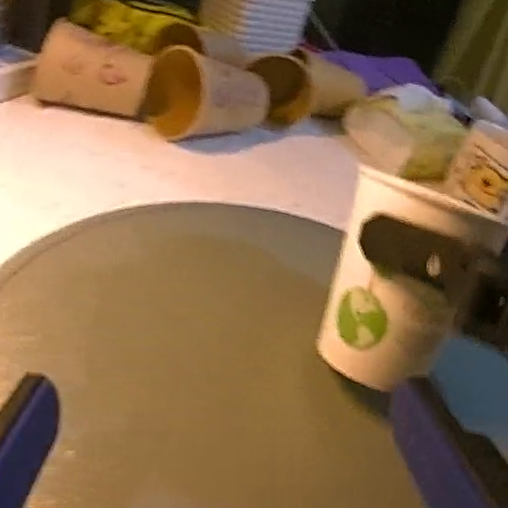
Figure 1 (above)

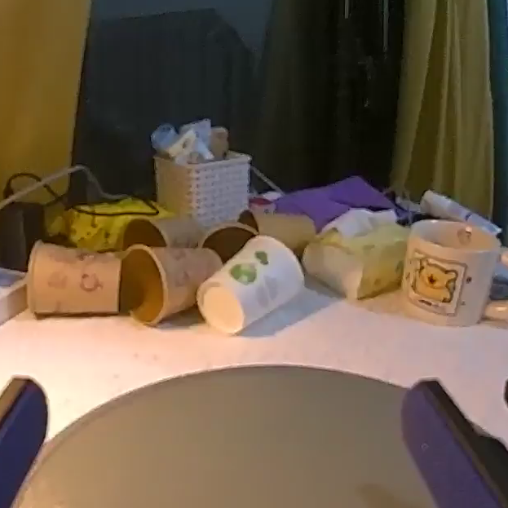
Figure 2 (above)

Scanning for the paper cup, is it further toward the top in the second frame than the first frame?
No.
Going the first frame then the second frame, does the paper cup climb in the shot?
No.
